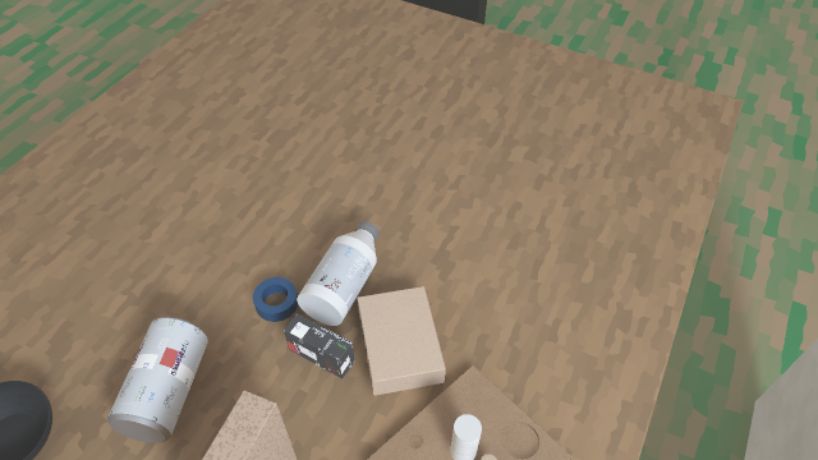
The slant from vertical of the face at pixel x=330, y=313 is 1°.
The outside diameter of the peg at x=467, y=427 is 2.7 centimetres.
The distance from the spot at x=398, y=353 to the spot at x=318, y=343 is 8.9 centimetres.
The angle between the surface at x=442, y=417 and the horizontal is 0°.
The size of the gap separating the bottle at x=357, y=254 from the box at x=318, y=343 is 2.2 centimetres.
